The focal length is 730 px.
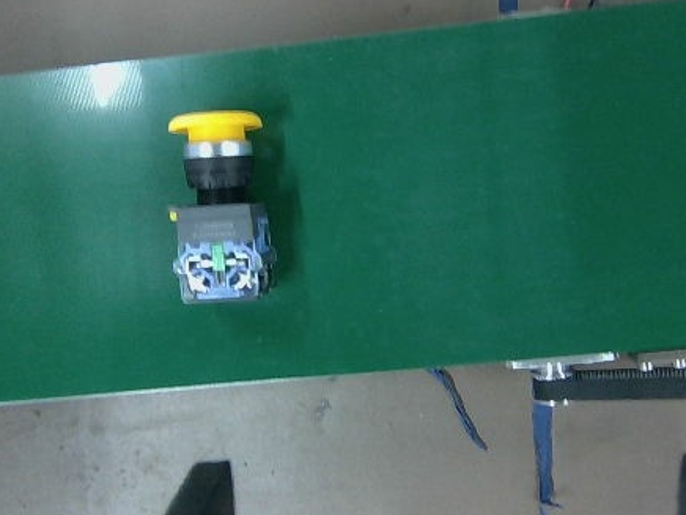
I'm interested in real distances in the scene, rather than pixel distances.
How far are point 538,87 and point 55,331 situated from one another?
24.7 cm

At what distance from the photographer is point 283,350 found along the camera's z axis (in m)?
0.335

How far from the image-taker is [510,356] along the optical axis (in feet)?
1.047

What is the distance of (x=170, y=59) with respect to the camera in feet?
1.109

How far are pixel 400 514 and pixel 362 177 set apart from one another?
190 millimetres

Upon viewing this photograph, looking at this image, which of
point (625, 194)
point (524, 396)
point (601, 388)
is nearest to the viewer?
point (625, 194)

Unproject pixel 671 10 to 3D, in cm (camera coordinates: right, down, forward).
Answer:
(14.4, -10.9, 30.7)

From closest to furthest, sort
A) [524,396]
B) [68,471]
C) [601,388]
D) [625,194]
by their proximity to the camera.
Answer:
[625,194]
[601,388]
[524,396]
[68,471]

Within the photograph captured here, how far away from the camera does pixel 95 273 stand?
0.348 meters

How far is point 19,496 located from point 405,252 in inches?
10.61

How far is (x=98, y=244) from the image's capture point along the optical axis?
1.140 feet

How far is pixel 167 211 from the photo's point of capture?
0.342 m

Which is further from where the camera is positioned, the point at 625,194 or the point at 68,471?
the point at 68,471

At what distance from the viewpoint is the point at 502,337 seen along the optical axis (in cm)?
32.0

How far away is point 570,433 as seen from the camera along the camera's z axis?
38.8 cm

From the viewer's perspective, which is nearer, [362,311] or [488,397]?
[362,311]

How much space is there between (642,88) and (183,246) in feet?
0.696

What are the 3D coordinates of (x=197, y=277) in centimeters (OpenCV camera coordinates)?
(-6.2, 0.9, 32.1)

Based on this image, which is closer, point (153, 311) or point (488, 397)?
point (153, 311)

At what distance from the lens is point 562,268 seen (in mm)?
317

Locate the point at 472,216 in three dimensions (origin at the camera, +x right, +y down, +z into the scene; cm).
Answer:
(5.8, -1.8, 32.3)

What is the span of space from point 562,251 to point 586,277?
0.015 meters
